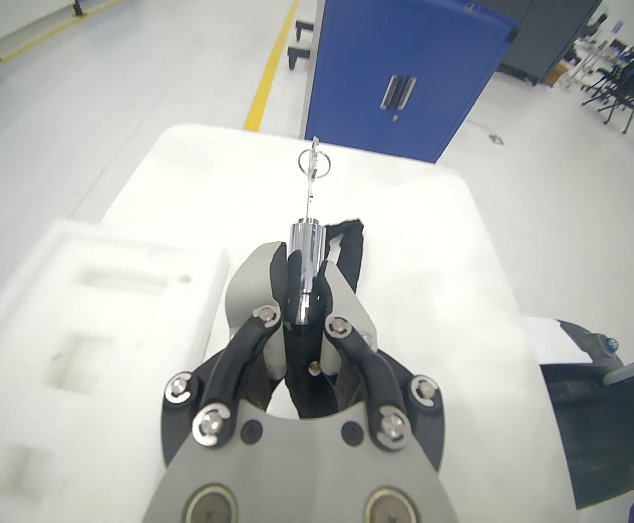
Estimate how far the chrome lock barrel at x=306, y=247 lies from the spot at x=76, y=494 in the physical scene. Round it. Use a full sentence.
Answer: A string stretched from the spot at x=76, y=494 to the chrome lock barrel at x=306, y=247 would measure 10 inches.
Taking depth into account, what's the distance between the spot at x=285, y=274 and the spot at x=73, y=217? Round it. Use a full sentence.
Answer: From the spot at x=285, y=274 to the spot at x=73, y=217 it is 52 inches.
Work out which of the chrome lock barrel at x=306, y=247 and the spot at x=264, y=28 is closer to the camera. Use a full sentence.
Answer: In this photo, of the chrome lock barrel at x=306, y=247 and the spot at x=264, y=28, the one closer to the camera is the chrome lock barrel at x=306, y=247.
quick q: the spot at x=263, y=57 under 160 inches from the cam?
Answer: yes
